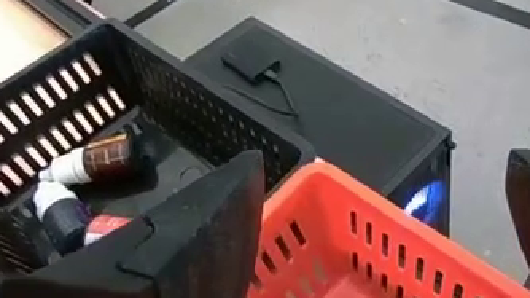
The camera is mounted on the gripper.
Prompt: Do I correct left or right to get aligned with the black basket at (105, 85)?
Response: To center on the black basket at (105, 85), the arm must translate left.

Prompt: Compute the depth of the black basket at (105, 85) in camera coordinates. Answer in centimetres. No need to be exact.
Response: By my estimate, the black basket at (105, 85) is 27 centimeters from the camera.

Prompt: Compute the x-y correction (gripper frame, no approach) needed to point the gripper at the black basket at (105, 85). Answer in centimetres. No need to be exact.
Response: To line the gripper up with the black basket at (105, 85) in its own frame, it should move 13 centimeters left and 4 centimeters down.

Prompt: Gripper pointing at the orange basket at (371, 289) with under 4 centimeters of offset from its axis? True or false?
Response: false

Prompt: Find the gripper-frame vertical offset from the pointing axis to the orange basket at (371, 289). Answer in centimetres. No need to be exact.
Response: The gripper's vertical error to the orange basket at (371, 289), expressed in its own frame, is 8 centimeters down.

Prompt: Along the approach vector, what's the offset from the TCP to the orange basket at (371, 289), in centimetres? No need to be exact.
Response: In the gripper's forward direction, the gap from the tips to the orange basket at (371, 289) measures 6 centimeters.

